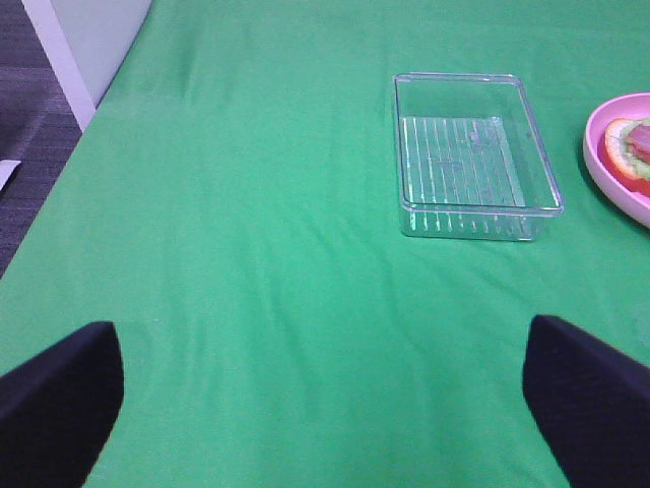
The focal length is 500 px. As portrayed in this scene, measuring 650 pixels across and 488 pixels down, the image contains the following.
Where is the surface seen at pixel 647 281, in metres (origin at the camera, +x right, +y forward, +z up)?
(0.275, 0.430, -0.051)

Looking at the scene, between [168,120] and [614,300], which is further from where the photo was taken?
[168,120]

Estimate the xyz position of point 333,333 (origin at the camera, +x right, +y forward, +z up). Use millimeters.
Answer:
(8, 395, -89)

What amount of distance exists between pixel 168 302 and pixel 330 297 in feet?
0.438

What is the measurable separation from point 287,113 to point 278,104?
0.067 feet

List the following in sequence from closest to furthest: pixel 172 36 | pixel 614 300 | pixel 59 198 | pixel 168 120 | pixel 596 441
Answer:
pixel 596 441, pixel 614 300, pixel 59 198, pixel 168 120, pixel 172 36

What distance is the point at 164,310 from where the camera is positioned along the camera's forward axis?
1.337ft

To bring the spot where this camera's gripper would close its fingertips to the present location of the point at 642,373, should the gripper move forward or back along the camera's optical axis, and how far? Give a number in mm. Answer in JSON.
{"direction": "back", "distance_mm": 30}

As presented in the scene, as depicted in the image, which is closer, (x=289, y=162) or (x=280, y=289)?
(x=280, y=289)

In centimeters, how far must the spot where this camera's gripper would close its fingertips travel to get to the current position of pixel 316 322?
28.5

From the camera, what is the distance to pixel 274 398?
36.2cm

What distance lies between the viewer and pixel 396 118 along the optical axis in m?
0.519

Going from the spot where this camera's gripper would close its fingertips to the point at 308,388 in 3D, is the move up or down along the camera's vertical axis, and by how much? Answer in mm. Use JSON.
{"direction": "down", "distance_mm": 90}

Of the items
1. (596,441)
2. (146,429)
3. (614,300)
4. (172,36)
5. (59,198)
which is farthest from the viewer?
(172,36)

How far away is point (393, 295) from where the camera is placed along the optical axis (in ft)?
1.371

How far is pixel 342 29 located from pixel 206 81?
0.208 m

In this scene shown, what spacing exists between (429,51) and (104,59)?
40.1 centimetres

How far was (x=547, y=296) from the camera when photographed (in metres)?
0.419

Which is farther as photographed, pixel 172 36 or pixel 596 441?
pixel 172 36

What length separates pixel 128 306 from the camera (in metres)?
0.409

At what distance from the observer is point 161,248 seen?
1.467ft

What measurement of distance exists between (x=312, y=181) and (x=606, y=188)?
0.277 meters

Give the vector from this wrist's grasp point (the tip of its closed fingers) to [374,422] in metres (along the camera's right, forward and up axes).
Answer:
(0.036, 0.231, -0.109)

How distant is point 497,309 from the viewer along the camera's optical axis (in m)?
0.411

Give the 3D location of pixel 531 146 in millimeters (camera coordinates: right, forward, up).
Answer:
(200, 485, 72)

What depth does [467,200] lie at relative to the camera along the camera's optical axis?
1.597 feet

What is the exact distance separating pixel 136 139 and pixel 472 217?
356 mm
